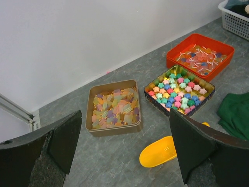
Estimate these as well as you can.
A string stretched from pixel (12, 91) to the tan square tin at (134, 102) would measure 47 centimetres.
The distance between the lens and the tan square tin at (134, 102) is 56 centimetres.
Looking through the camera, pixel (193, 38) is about 65 centimetres away.
